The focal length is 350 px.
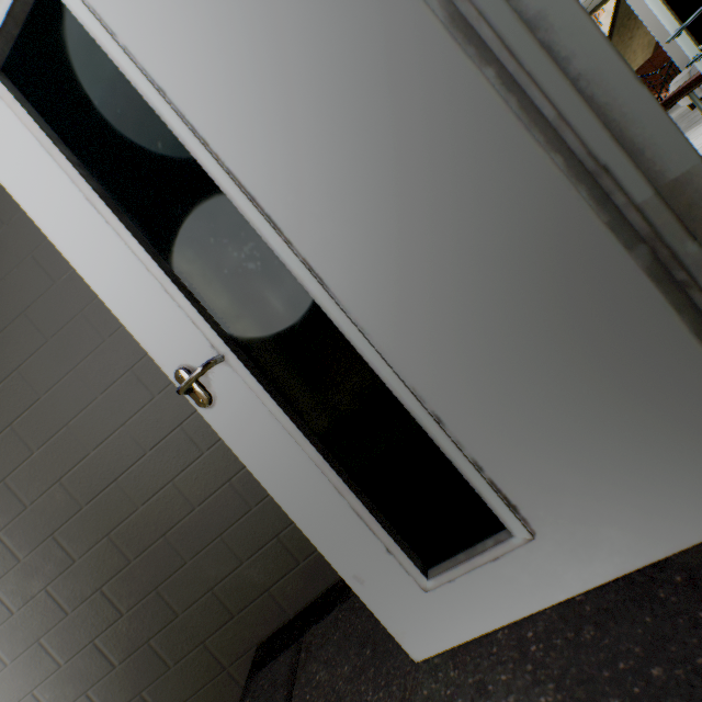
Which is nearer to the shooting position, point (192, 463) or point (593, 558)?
point (593, 558)

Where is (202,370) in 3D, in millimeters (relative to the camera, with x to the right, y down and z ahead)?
(-342, 44, 807)

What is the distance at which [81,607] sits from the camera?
1.64 metres

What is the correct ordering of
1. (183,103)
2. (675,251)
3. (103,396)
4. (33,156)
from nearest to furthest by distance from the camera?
1. (675,251)
2. (183,103)
3. (33,156)
4. (103,396)

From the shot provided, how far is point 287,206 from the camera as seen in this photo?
0.77 meters

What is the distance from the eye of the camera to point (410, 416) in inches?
33.1

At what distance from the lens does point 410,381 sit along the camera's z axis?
0.80 meters

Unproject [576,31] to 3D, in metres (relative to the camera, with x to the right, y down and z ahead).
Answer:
(0.45, -0.63, 0.69)

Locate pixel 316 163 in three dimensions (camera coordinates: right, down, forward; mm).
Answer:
(-73, -394, 739)

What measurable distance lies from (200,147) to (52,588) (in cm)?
207

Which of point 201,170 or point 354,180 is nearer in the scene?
point 354,180

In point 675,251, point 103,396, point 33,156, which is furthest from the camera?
point 103,396

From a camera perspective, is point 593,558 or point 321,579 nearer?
point 593,558

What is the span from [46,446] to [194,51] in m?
1.73

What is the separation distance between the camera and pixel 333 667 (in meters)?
1.18

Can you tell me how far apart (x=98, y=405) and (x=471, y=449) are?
162 cm

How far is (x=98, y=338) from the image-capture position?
157 centimetres

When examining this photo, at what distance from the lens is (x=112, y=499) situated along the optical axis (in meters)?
1.61

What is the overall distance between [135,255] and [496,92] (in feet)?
2.86

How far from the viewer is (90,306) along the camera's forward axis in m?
1.56

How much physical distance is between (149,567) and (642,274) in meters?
2.10

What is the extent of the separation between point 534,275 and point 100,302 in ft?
5.62

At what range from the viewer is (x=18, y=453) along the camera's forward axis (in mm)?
1605
